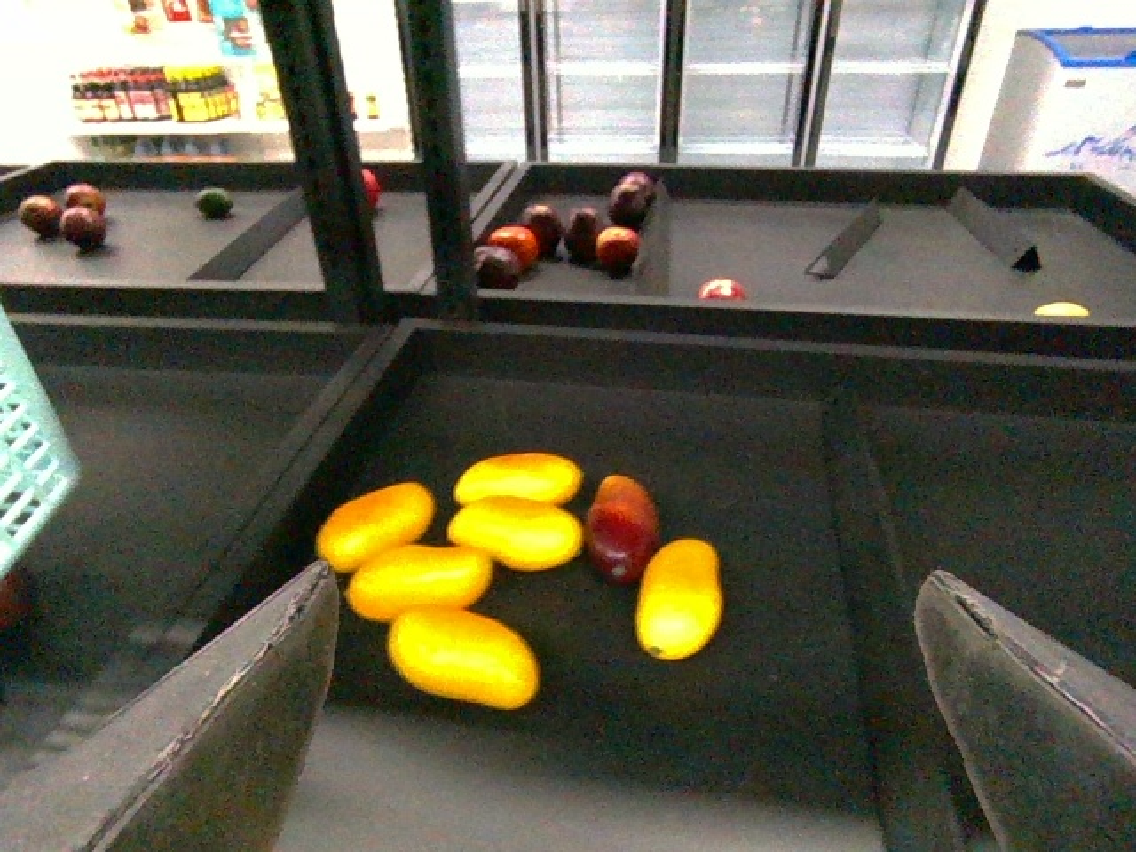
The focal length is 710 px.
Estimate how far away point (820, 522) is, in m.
0.69
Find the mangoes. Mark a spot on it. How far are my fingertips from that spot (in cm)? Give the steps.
Where the fingertips would meet: at (623, 593), depth ≈ 10.0 cm
Mangoes: at (465, 655), depth ≈ 51.9 cm
Ahead = object depth − fingertip depth = 51.9 − 10.0 = 41.9 cm
Right of the fingertips ≈ -8.3 cm
Down from the fingertips ≈ 14.0 cm
Straight-line distance = √(ahead² + right² + down²) = √(41.9² + (-8.3)² + 14.0²) = 44.9 cm
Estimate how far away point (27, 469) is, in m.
0.51
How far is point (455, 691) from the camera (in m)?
0.52
